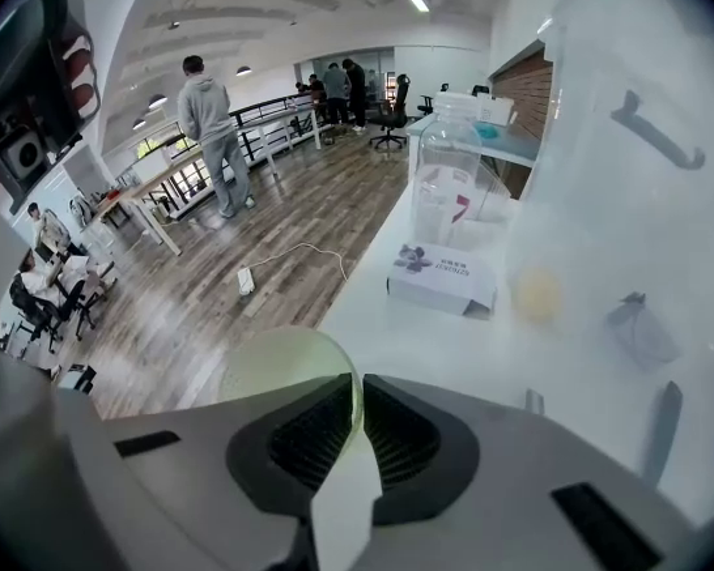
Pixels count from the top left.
Guess how far the small box seen at column 445, row 278 is from the lens. Roughly is fine. It may not be in the frame, in which case answer "missing". Answer: 21 centimeters
Depth ordering question: the spot at pixel column 539, row 322 in front of the spot at pixel column 232, row 265 relative to the camera? Answer: yes
Is the spot at pixel column 511, row 261 nearer to the point the photo was taken from than the spot at pixel column 226, row 241? Answer: yes
